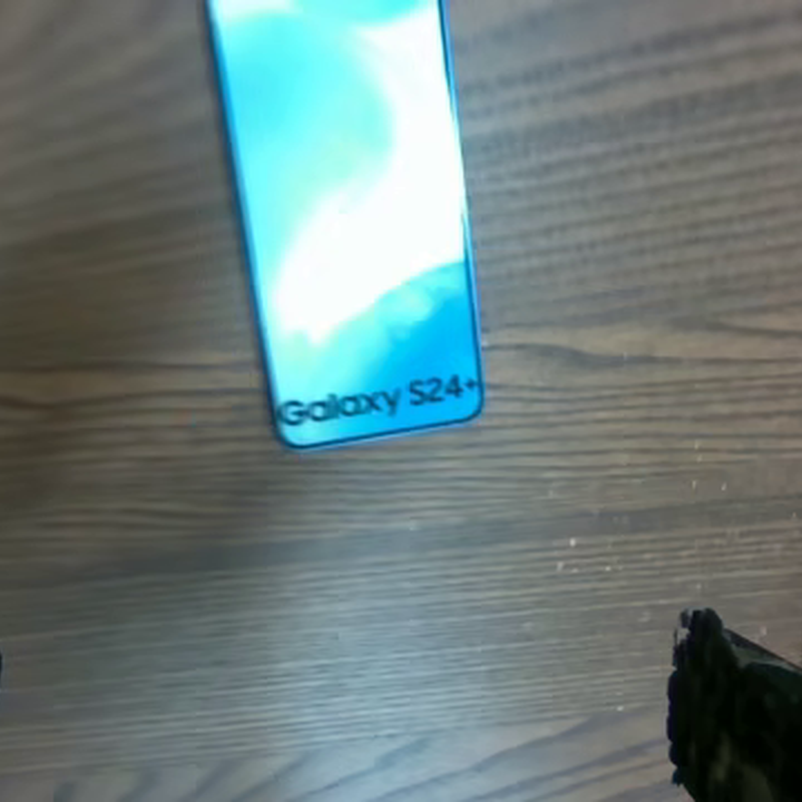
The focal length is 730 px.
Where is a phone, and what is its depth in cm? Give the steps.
Location: (335, 67)
Opposite edges: (244, 226), (465, 198)
Apparent span = √((465 − 244)² + (226 − 198)²) = 223 px
Real span ≈ 7.4 cm
Distance = focal length × real span ÷ apparent span = 730 × 7.4 ÷ 223 = 24.2 cm
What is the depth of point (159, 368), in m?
0.251
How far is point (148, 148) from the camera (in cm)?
23.6
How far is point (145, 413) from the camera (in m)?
0.253
